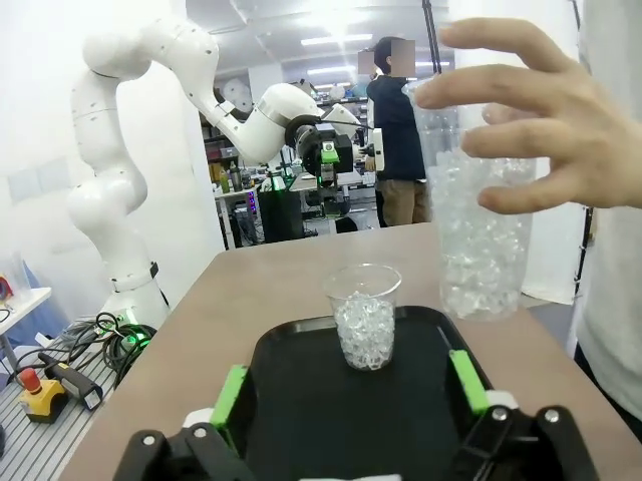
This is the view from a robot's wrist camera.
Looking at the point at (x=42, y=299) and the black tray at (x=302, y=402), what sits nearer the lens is the black tray at (x=302, y=402).
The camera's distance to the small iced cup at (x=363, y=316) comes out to 37.9 cm.
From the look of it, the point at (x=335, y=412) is 34.1 cm from the camera.
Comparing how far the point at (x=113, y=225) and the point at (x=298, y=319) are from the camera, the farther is the point at (x=113, y=225).
